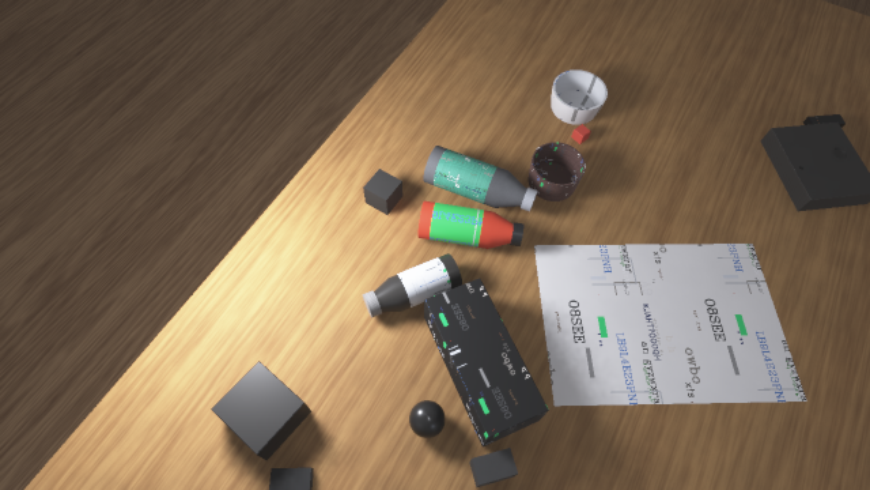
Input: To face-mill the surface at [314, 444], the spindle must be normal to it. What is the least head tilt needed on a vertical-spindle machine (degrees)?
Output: 0 deg
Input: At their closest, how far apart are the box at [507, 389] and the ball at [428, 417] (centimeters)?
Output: 3 centimetres
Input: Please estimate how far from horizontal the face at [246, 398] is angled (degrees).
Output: 0 deg
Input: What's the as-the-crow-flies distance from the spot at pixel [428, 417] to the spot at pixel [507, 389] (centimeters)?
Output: 9 centimetres
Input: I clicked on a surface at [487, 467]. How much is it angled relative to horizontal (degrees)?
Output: 0 deg
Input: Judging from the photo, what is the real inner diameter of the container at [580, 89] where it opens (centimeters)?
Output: 7 centimetres
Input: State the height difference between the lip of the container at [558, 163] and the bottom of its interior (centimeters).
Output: 4 centimetres
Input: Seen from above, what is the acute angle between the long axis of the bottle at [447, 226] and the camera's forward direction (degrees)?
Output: 83 deg
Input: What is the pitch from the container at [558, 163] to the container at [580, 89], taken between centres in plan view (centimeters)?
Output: 15 centimetres
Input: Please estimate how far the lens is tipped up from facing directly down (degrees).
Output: 29 deg
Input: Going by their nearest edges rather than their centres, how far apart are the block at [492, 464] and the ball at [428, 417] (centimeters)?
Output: 4 centimetres
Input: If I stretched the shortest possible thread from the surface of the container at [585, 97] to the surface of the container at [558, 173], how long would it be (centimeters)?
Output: 7 centimetres
